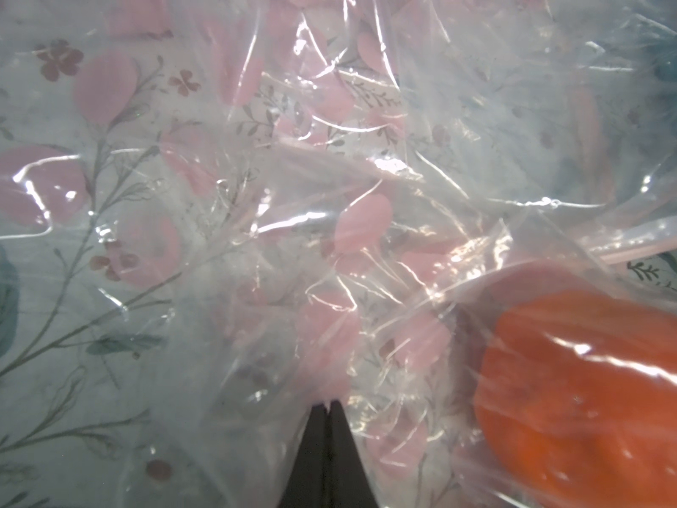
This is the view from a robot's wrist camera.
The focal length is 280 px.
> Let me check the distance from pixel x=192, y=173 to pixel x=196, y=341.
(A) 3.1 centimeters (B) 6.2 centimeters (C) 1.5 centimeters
B
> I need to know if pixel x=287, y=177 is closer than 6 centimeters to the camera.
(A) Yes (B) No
B
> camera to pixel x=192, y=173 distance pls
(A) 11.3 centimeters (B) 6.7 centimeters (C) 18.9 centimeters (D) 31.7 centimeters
A
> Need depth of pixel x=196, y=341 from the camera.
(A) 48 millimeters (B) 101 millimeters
B
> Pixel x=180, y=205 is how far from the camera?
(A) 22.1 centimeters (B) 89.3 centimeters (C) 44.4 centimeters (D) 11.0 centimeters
D
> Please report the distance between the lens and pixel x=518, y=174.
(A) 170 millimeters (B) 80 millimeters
A
